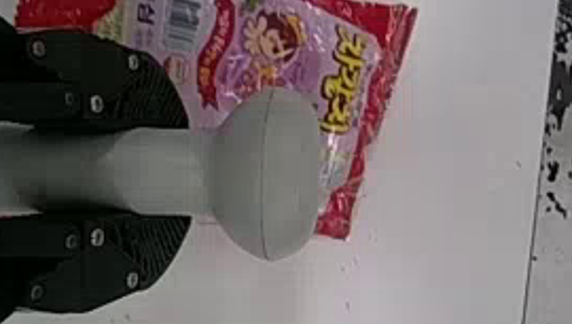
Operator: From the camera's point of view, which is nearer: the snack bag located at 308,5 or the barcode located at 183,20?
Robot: the barcode
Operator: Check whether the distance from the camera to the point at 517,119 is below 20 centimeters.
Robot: nope
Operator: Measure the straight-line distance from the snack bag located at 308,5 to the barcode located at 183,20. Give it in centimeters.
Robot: roughly 8 centimeters
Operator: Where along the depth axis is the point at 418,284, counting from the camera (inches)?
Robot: roughly 15 inches
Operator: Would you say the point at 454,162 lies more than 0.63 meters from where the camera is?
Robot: nope
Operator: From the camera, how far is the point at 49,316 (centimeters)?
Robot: roughly 29 centimeters
